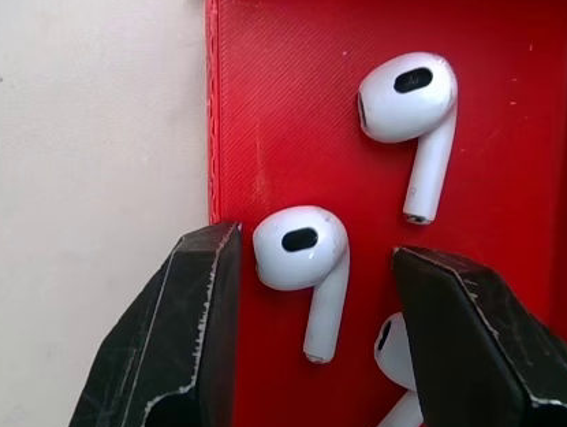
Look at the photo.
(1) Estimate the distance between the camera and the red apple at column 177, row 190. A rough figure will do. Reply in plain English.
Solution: This image doesn't seem to have a red apple in it.
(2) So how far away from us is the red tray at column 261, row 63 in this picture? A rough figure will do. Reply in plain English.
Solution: Somewhere near 0.10 meters.
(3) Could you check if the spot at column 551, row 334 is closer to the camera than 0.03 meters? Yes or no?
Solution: No.
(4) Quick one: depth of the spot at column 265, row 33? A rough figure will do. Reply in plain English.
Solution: It's 0.10 meters away.
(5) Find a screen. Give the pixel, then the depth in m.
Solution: I don't see the screen anywhere in the frame.
